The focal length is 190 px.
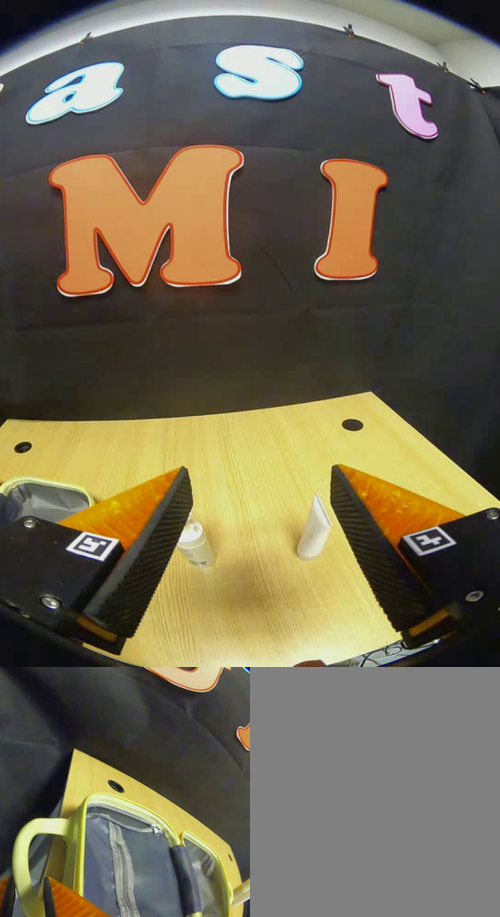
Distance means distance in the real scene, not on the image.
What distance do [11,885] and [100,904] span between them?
0.125m

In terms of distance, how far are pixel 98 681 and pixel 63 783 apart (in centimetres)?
46.3

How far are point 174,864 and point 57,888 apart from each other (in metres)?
0.262

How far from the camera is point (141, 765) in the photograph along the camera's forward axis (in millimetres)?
670

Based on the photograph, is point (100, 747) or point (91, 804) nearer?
point (91, 804)

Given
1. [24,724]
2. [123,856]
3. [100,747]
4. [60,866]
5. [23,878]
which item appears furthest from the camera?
[100,747]

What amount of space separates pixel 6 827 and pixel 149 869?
2.055 feet

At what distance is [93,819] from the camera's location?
11.35 inches

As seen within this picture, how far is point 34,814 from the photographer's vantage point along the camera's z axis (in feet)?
2.272

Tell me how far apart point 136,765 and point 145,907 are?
0.537 metres

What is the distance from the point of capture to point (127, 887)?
22.3 cm

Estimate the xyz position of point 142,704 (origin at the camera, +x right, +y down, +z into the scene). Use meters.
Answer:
(0.084, -0.288, 0.500)

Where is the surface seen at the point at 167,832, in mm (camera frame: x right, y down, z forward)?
(97, 88, 377)

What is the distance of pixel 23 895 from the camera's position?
111 millimetres

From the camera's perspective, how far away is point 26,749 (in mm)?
498

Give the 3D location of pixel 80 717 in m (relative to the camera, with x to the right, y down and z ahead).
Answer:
(-0.111, -0.258, 0.508)

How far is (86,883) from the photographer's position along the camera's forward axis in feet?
0.614

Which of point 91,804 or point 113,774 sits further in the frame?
point 113,774

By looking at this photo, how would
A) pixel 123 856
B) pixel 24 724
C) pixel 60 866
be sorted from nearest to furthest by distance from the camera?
pixel 60 866 → pixel 123 856 → pixel 24 724

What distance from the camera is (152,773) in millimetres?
697

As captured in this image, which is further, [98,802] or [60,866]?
[98,802]

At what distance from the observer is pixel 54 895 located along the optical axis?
9.6cm

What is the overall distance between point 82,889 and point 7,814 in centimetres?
60.1
